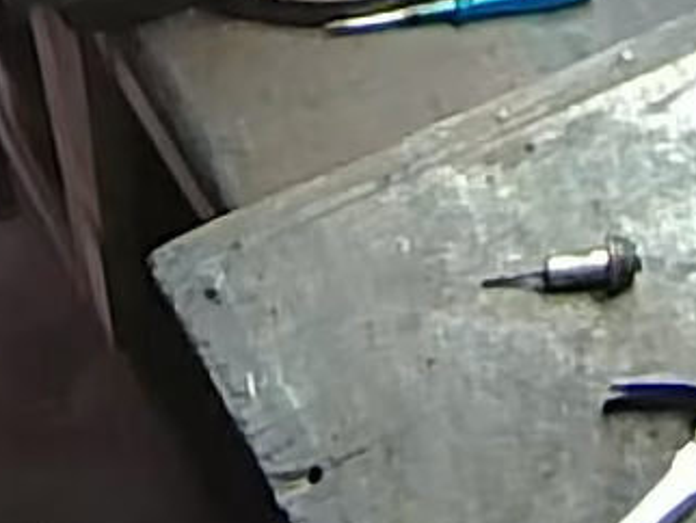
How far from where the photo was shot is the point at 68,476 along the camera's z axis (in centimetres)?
172.8

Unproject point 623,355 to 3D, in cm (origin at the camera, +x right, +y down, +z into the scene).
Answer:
(16.9, 5.8, 87.5)

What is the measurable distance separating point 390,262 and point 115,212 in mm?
638

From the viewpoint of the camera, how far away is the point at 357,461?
835 millimetres

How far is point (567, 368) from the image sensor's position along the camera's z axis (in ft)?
2.85

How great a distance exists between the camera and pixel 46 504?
171.2 centimetres

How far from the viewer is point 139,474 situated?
5.606 ft

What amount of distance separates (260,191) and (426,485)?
25.0 cm

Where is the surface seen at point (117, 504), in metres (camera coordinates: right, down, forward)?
(-0.277, 0.292, 1.695)

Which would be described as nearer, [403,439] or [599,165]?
[403,439]

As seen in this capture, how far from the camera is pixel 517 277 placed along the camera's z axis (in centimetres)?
89.4

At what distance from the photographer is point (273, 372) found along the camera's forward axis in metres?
0.86

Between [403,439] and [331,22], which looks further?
[331,22]

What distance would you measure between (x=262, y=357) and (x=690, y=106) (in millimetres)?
349

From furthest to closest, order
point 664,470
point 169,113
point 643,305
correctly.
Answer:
point 169,113
point 643,305
point 664,470

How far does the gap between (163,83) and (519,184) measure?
266 millimetres

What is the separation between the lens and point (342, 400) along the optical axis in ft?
2.81

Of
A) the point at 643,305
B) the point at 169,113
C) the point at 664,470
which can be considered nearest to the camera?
the point at 664,470

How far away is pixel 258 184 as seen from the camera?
38.21 inches

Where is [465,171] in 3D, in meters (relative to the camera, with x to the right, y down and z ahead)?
(0.078, -0.060, 0.948)

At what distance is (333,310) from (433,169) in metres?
0.13

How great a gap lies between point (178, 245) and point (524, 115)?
0.835ft
